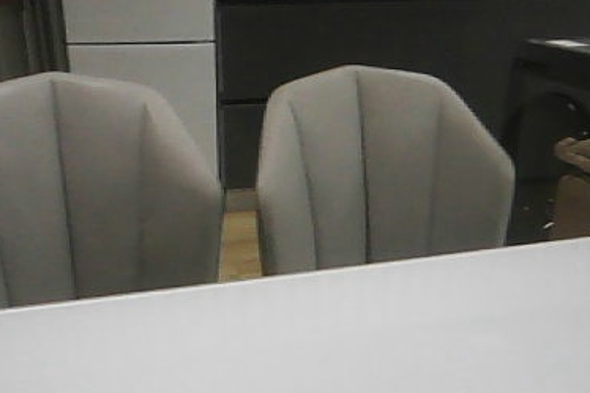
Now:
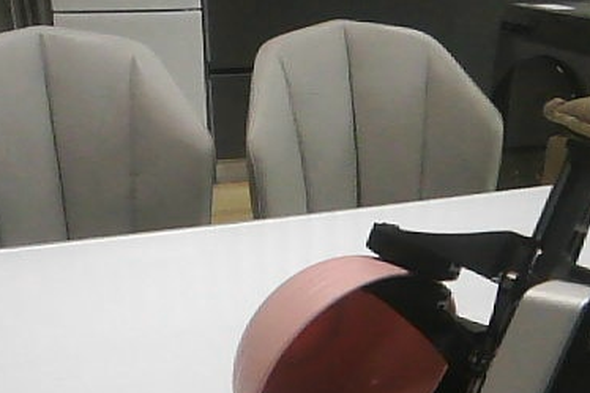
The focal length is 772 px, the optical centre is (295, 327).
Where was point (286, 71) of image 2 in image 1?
[297, 119]
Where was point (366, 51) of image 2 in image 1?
[378, 98]
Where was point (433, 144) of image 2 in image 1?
[443, 190]
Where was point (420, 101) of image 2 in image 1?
[430, 147]
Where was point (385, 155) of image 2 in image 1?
[395, 200]
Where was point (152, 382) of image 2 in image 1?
out of view
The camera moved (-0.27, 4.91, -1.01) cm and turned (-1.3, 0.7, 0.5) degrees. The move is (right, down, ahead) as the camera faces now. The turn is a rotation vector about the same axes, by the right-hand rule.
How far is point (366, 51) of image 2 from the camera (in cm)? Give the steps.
Same point in image 1: (378, 98)
Lens distortion: small
With the camera's turn undone = (378, 98) rotated by (1.3, -0.7, -0.5) degrees = (367, 78)
Disparity in y = 78 − 51 = 27 px
Pixels from centre = 78 − 327 = -249 px
Depth = (focal length × move down − pixels from centre × move ahead) ÷ disparity = (772 × 4.91 − (-249) × (-1.01)) ÷ 27 = (3790.52 − 251.49) ÷ 27 = 3539.03 ÷ 27 = 131.1 cm
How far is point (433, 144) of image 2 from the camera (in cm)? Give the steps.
Same point in image 1: (443, 190)
Lens distortion: small
With the camera's turn undone = (443, 190) rotated by (1.3, -0.7, -0.5) degrees = (433, 171)
Disparity in y = 171 − 144 = 27 px
Pixels from centre = 171 − 327 = -156 px
Depth = (focal length × move down − pixels from centre × move ahead) ÷ disparity = (772 × 4.91 − (-156) × (-1.01)) ÷ 27 = (3790.52 − 157.56) ÷ 27 = 3632.96 ÷ 27 = 134.6 cm
